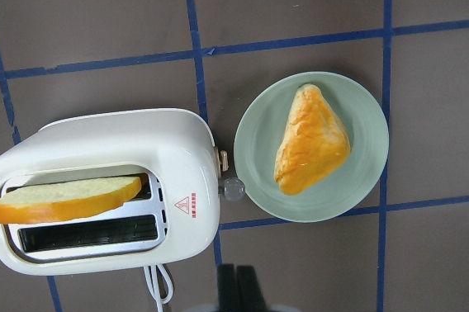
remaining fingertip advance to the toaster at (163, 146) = 18.9 centimeters
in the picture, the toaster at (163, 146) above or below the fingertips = above
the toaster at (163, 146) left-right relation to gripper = left
